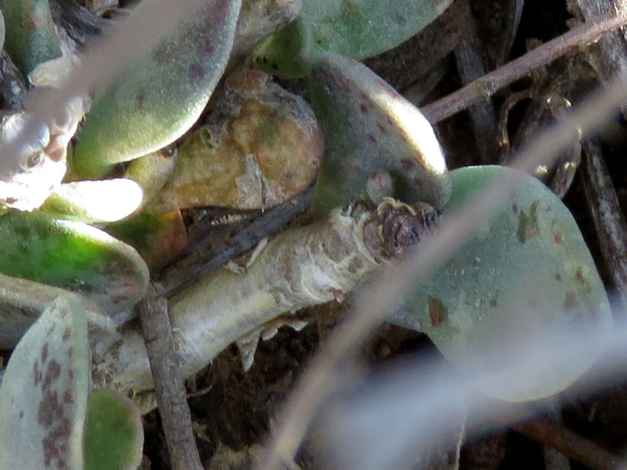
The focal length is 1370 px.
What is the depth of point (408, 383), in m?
0.204
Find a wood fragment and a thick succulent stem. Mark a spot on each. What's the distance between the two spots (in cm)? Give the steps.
Wood fragment: at (179, 430), depth ≈ 17.4 cm
Thick succulent stem: at (269, 289), depth ≈ 17.6 cm
Offset across the image ≈ 2.1 cm
Depth offset = 17.6 - 17.4 = 0.2 cm
Total distance = √(offset across the image² + depth offset²) = √(2.1² + 0.2²) = 2.1 cm
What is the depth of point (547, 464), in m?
0.202
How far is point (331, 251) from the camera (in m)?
0.167
